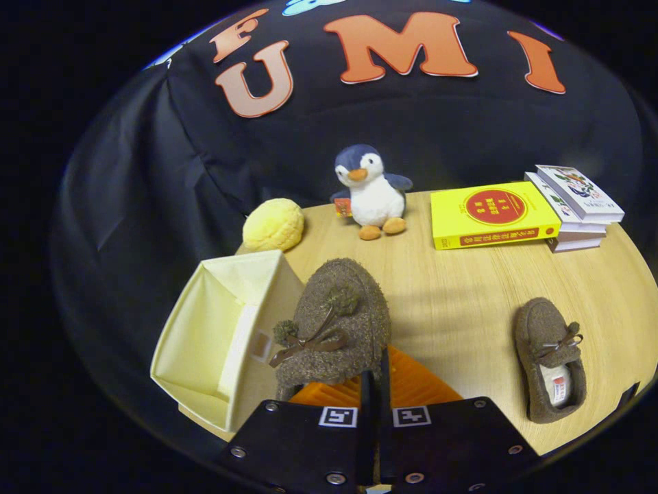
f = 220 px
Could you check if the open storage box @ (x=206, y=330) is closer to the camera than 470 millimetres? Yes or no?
yes
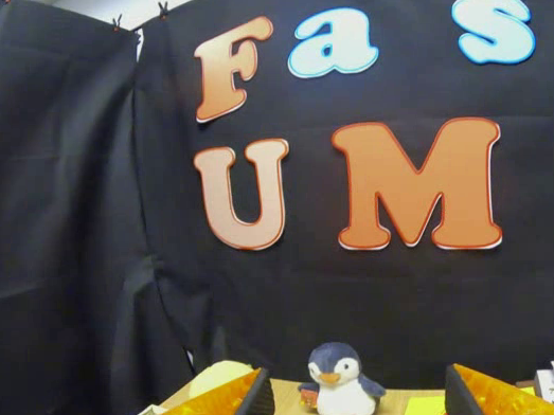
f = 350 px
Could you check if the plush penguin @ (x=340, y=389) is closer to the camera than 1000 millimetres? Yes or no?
yes
